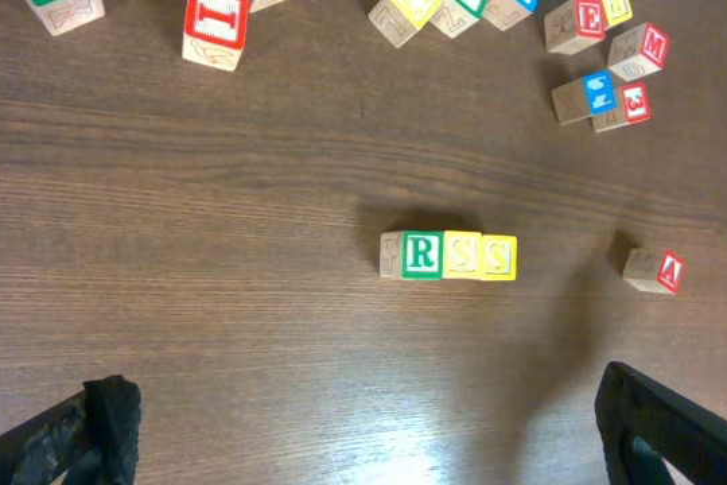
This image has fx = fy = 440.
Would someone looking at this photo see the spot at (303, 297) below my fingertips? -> No.
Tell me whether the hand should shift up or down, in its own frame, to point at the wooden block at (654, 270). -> The gripper should go down.
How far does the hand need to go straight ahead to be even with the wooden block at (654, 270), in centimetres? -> Approximately 25.3 cm.
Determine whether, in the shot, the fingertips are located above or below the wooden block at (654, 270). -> In the shot, the fingertips are below the wooden block at (654, 270).
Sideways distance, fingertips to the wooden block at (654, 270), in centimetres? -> 25.7 cm right, approximately.
